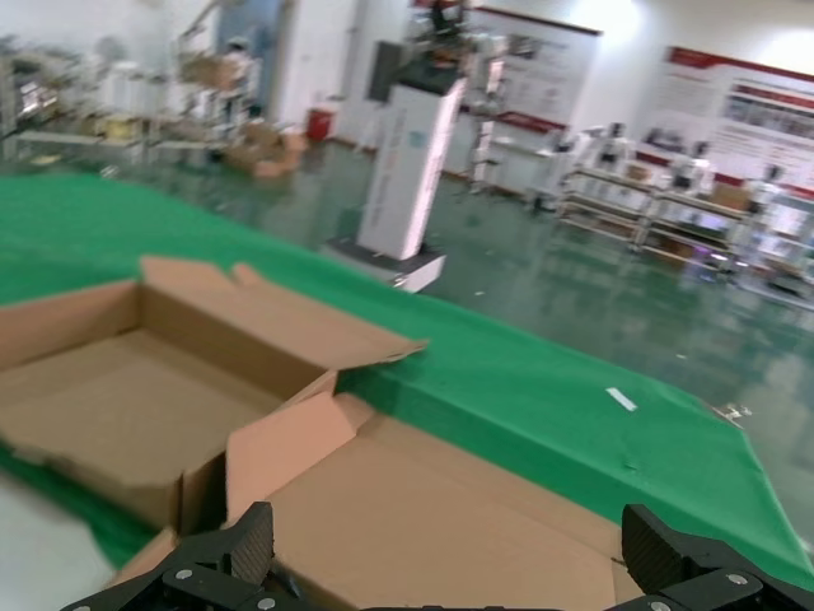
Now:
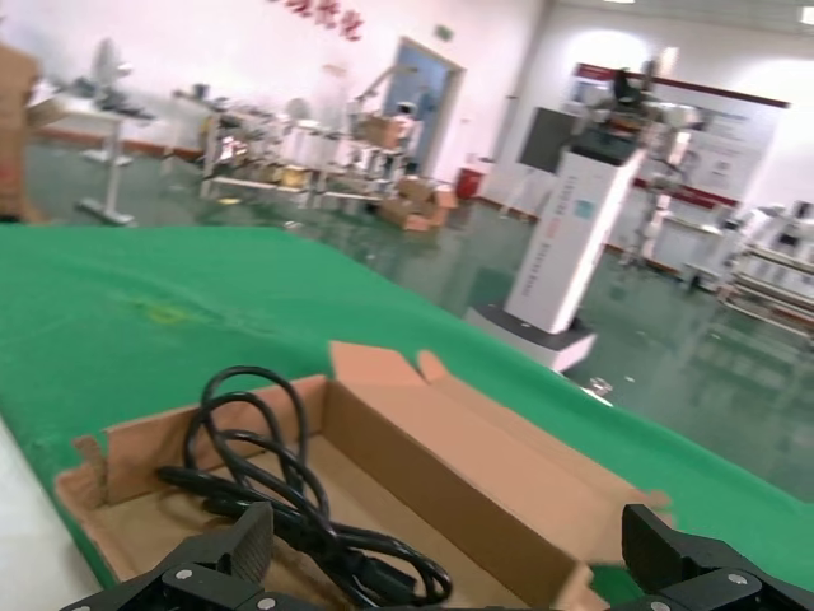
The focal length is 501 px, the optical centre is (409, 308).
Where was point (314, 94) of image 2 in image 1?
[129, 31]
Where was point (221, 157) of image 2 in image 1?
[25, 109]
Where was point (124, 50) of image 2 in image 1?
out of view
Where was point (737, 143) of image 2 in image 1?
[562, 70]
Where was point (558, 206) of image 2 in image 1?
[393, 139]
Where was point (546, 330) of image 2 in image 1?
[396, 257]
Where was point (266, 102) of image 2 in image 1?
[69, 41]
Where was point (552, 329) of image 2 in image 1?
[402, 255]
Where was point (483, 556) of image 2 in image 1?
[273, 388]
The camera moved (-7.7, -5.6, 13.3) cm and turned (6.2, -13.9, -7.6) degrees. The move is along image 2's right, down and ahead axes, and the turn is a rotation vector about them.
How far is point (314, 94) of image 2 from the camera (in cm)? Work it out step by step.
In image 1: (129, 31)
Lens distortion: small
With the camera's turn undone = (129, 31) rotated by (-6.2, 13.9, 7.6) degrees = (311, 96)
Disparity in x = 311 − 314 = -3 px, too small to triangulate
Estimated depth ≈ 509.7 cm
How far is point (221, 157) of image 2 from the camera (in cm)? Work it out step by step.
In image 1: (25, 109)
Lens distortion: small
With the camera's turn undone = (25, 109) rotated by (-6.2, 13.9, 7.6) degrees = (220, 157)
Disparity in x = 220 − 221 = -1 px, too small to triangulate
Estimated depth ≈ 446.4 cm
